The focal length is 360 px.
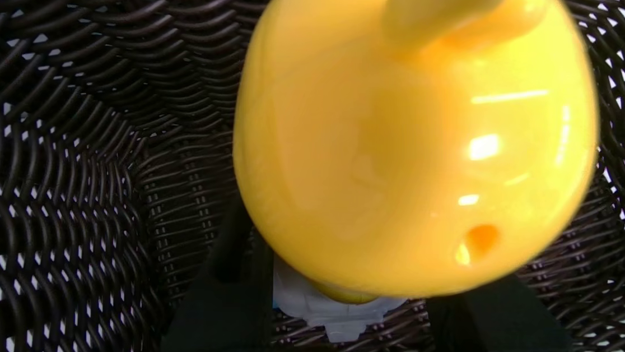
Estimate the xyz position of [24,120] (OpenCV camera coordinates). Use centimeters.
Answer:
(-9.5, -1.8, 11.7)

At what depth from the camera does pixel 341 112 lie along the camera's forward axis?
0.207 feet

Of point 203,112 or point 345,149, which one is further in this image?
point 203,112

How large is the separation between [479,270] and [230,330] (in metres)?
0.05

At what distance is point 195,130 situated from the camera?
177mm

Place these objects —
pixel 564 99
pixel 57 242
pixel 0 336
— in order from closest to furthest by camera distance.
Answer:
pixel 564 99 < pixel 0 336 < pixel 57 242

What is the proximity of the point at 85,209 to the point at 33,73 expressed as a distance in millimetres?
52

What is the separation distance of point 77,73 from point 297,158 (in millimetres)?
101

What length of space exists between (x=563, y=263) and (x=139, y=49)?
214 mm

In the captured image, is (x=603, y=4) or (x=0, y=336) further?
(x=603, y=4)

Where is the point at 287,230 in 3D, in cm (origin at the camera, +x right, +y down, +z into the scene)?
(-0.5, 1.1, 7.1)

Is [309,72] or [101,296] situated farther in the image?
[101,296]

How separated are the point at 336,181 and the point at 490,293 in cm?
5.0

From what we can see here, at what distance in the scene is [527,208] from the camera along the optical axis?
2.49 inches

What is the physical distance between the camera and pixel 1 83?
108 mm

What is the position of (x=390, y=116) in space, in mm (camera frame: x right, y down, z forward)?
(13, -10, 60)

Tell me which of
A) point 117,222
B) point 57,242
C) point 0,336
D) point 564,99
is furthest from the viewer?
point 117,222

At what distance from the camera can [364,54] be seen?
0.06 metres

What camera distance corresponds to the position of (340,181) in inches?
2.55

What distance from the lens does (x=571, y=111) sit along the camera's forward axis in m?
0.06

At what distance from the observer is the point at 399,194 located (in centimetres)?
6.2

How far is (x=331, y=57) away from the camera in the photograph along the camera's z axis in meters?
0.06
